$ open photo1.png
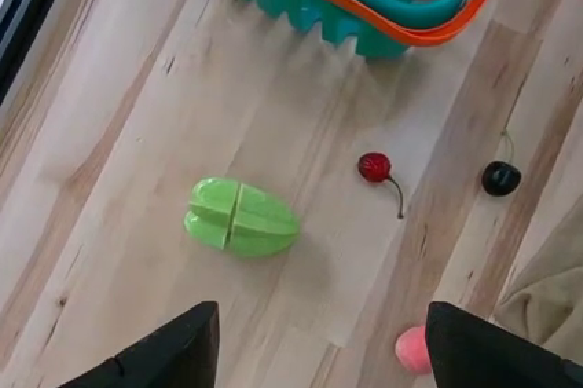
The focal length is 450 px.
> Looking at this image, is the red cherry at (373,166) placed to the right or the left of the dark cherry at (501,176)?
left
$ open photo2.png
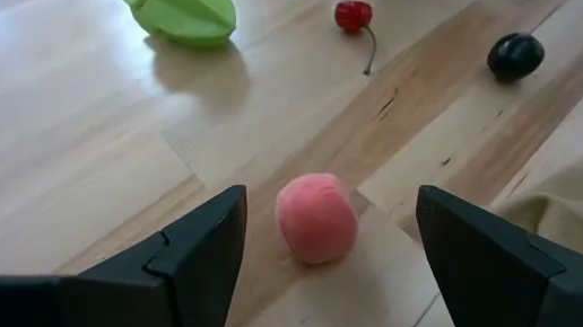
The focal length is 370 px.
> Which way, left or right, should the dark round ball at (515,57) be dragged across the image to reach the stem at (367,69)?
left
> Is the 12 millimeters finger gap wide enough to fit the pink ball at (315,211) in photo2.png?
no
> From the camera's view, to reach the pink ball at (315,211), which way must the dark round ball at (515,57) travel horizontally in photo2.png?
left
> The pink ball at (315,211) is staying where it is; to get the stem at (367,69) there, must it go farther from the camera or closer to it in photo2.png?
closer
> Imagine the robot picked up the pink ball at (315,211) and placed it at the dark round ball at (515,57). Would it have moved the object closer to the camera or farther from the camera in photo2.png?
farther
